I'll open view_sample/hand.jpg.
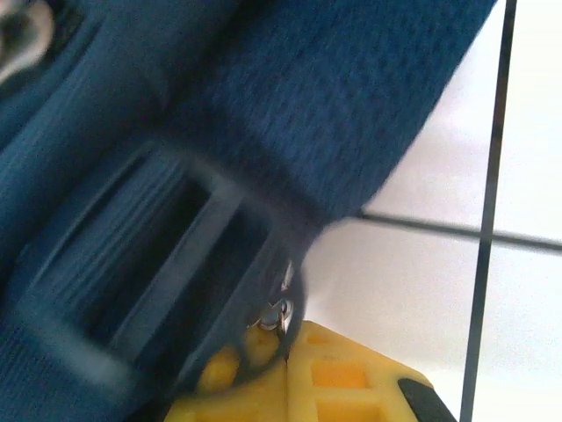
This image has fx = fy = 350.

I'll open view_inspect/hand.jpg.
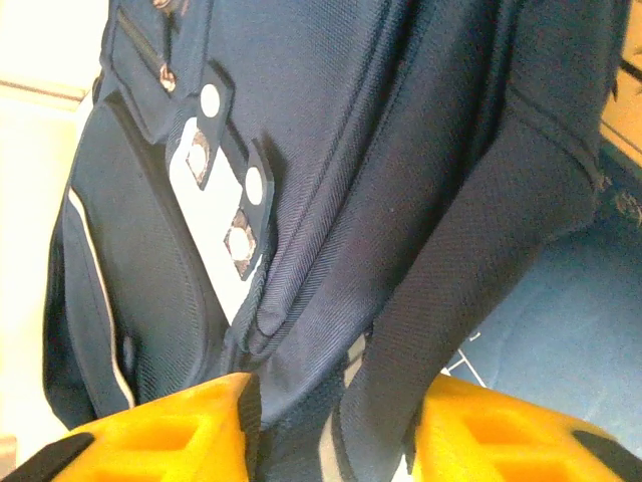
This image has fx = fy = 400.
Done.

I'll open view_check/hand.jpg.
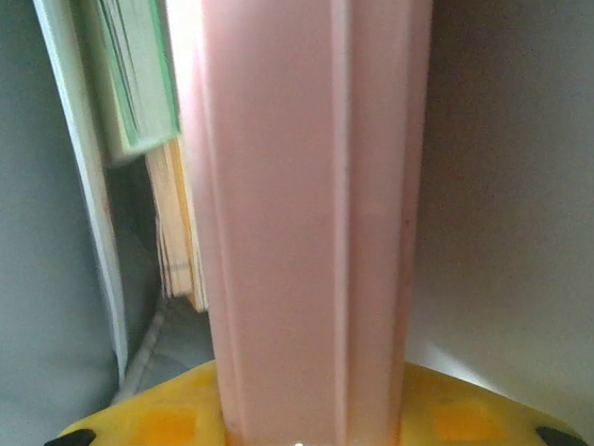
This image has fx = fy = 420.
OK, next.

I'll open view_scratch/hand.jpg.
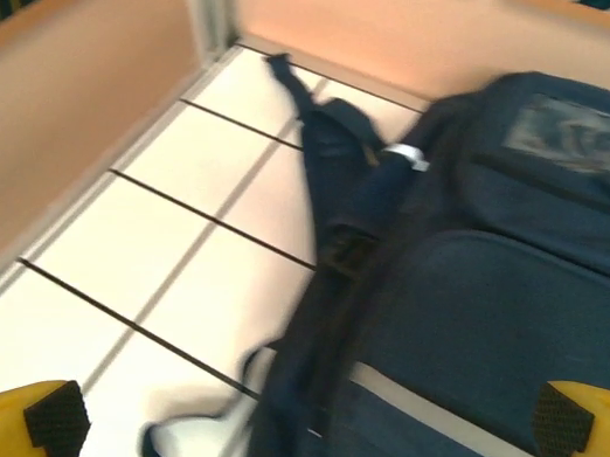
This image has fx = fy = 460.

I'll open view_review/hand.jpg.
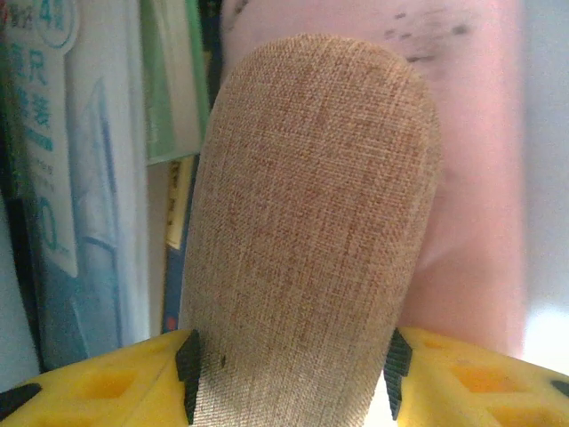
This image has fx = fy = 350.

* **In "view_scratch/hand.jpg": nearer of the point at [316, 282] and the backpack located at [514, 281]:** the backpack located at [514, 281]
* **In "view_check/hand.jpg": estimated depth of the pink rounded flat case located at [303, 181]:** 0.051 meters
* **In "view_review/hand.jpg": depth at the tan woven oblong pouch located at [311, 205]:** 0.080 meters
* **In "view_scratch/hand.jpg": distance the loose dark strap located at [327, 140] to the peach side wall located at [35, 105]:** 0.226 meters
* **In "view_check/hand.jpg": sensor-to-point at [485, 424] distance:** 0.061 meters
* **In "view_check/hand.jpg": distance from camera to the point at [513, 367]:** 0.125 meters
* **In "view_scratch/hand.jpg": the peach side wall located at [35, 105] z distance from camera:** 0.344 meters
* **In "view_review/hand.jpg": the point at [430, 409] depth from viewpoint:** 0.064 meters
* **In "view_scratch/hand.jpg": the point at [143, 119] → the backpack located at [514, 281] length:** 0.344 meters
